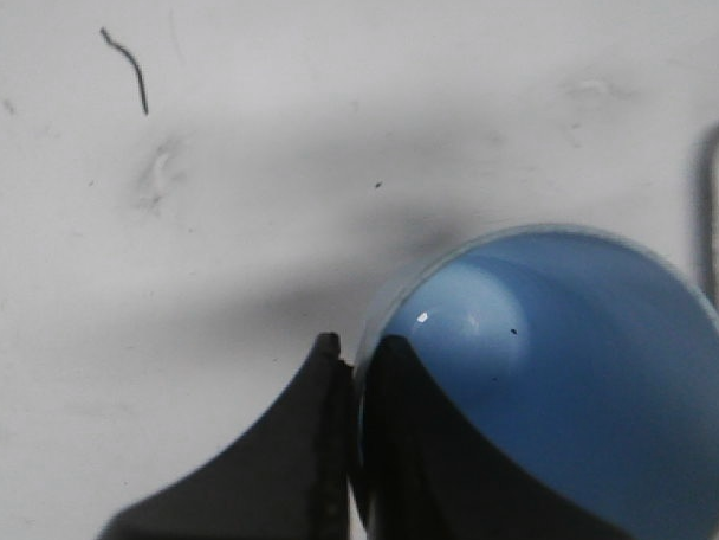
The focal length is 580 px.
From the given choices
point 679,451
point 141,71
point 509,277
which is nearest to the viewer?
point 679,451

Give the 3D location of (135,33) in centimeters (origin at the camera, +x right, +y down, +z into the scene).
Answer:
(-8.4, -8.8, 21.7)

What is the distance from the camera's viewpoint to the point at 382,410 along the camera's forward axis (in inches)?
3.80

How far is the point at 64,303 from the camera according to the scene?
0.23 m

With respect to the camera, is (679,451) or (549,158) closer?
(679,451)

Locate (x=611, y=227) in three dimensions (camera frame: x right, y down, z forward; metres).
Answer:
(0.099, -0.017, 0.228)

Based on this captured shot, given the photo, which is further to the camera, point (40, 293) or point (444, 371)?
point (40, 293)

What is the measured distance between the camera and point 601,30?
0.718 feet

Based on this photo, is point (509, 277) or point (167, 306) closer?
point (509, 277)

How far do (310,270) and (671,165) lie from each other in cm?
14.7

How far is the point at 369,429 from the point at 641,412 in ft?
0.28

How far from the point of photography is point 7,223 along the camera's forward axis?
0.736 ft

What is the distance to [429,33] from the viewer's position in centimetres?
21.8

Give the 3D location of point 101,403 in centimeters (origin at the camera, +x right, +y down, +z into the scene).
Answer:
(-10.1, 5.2, 23.2)

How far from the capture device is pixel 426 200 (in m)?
0.23

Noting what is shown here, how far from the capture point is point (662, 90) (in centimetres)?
22.2

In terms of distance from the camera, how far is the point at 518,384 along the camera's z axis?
0.19m

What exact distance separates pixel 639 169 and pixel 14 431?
0.26 metres

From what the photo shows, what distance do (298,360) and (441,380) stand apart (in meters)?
0.06

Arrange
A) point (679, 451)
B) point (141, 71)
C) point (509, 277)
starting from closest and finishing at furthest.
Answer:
point (679, 451) < point (509, 277) < point (141, 71)

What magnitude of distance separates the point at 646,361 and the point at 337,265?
115 mm

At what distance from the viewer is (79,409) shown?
9.14 inches
